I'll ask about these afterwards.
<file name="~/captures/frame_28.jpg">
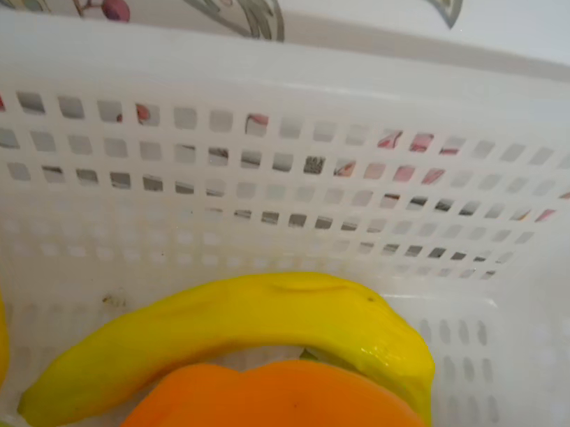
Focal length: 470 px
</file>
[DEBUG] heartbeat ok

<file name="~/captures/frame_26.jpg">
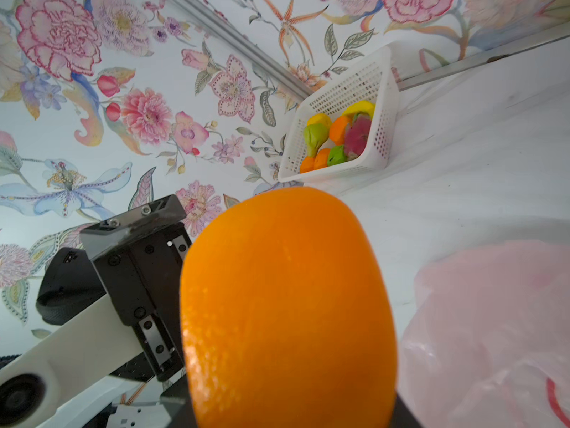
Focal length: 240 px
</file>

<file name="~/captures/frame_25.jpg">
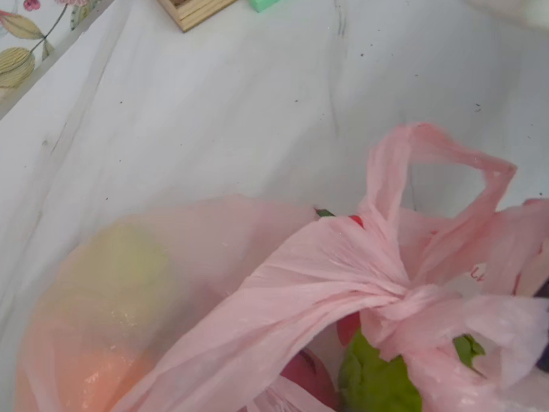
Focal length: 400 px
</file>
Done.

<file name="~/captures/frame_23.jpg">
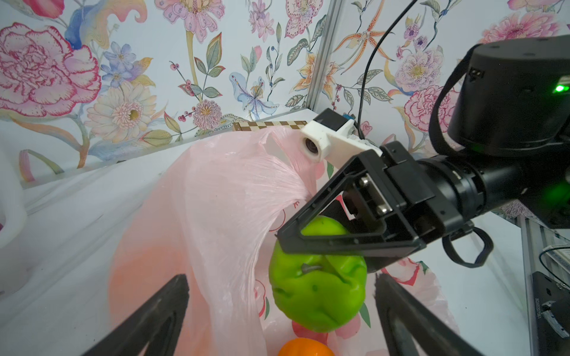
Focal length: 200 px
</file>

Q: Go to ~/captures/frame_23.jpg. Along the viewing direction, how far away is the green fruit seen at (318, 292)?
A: ~4.6 inches
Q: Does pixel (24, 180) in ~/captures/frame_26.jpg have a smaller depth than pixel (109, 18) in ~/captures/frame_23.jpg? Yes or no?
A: no
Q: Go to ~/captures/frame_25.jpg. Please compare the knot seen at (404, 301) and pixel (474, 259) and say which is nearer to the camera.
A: the knot seen at (404, 301)
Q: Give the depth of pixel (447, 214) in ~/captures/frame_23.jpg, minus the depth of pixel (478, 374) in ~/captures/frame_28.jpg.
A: -3.9 inches
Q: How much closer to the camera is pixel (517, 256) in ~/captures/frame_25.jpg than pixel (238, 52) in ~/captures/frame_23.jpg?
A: 14.9 inches
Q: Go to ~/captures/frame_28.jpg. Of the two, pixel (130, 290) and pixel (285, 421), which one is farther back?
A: pixel (130, 290)
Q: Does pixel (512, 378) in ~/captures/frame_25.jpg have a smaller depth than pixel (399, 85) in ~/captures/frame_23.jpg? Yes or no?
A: yes
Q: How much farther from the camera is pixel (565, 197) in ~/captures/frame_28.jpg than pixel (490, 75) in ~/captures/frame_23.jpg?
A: 1.8 inches
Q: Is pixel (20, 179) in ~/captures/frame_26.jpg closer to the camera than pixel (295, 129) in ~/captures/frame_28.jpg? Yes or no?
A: no
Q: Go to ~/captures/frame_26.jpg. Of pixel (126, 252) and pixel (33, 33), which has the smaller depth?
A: pixel (126, 252)
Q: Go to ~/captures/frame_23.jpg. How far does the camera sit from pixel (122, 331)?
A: ~2.4 inches
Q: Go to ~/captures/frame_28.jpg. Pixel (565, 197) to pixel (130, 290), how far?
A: ~6.7 inches
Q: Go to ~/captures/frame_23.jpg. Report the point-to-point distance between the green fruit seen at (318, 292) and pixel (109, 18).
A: ~20.2 inches
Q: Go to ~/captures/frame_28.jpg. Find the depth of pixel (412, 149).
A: ~6.0 inches
